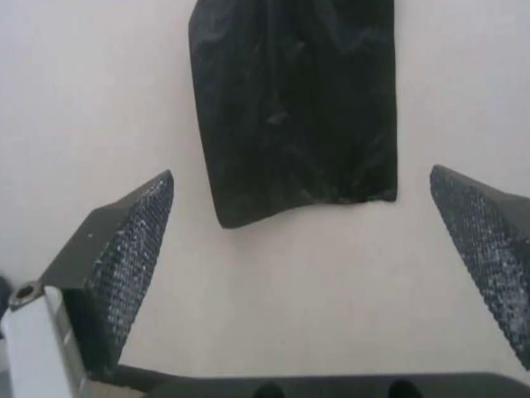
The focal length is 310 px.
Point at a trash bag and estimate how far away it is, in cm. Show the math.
Pixel: (292, 28)
Edges: (194, 86), (394, 82)
Size in the image = sqrt((394 - 194)^2 + (86 - 82)^2) = 200 px
True size: about 27.7 cm
Depth = focal length * true size / size in the image = 310 * 27.7 / 200 = 42.9 cm
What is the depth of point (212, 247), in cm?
60.0
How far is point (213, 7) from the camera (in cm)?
39.6
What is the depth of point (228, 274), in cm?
61.2
